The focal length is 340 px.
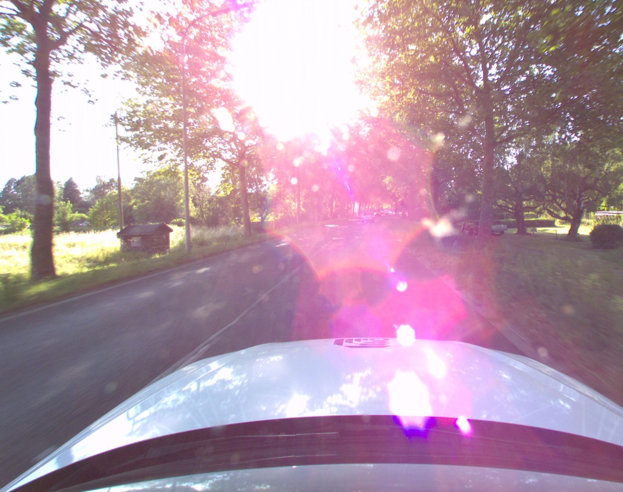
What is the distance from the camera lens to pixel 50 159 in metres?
9.02

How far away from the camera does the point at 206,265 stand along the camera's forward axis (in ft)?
36.3

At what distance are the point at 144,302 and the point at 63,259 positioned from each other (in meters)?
22.5

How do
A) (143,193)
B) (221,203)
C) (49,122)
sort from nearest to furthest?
(49,122) < (221,203) < (143,193)

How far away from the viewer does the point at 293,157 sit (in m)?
27.9

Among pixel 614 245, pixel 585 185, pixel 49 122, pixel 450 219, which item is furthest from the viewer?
pixel 450 219

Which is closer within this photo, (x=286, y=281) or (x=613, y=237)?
(x=286, y=281)

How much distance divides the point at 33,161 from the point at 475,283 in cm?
1036

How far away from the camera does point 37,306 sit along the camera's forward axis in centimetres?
665

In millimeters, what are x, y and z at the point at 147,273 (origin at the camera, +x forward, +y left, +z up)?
(9739, 4234, -662)

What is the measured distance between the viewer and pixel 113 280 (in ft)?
28.3

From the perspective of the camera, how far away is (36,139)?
345 inches

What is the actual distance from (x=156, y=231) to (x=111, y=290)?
1838cm

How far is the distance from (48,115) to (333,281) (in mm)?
7862

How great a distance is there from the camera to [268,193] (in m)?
54.3

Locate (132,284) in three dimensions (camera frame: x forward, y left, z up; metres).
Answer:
(8.43, 3.96, -0.81)

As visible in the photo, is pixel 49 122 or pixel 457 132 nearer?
pixel 49 122

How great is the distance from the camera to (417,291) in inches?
256

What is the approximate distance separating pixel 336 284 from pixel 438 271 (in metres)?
2.75

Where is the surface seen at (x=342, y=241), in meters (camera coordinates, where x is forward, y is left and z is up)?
(18.44, -1.79, 0.25)

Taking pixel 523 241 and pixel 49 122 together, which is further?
pixel 523 241

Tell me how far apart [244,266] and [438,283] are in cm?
592

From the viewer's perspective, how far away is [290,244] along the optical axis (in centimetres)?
1779
